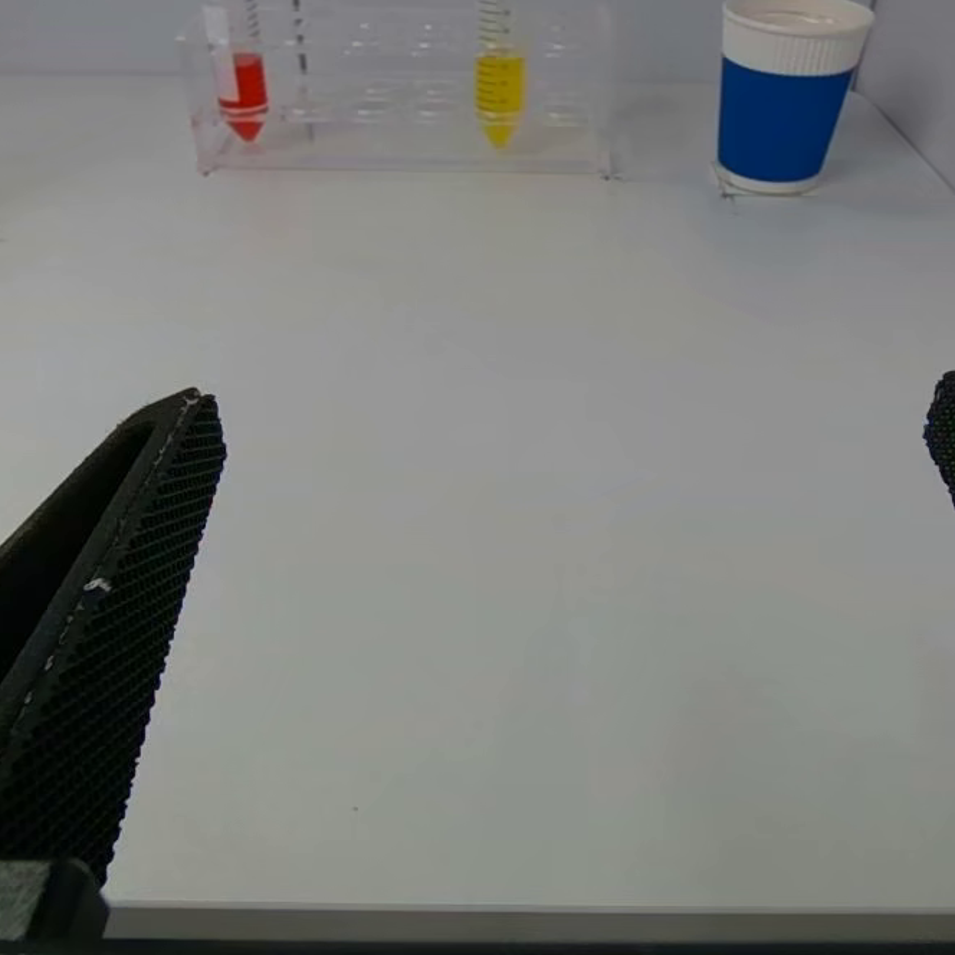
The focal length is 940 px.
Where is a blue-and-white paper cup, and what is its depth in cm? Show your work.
Pixel: (793, 39)
Opposite edges: (721, 90), (845, 95)
Apparent size = √((845 − 721)² + (95 − 90)²) = 124 px
True size ≈ 6.3 cm
Distance from the camera = focal length × true size / apparent size = 940 × 6.3 / 124 = 47.8 cm
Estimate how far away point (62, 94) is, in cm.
64.3
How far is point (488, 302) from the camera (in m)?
0.426
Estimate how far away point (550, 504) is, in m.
0.322
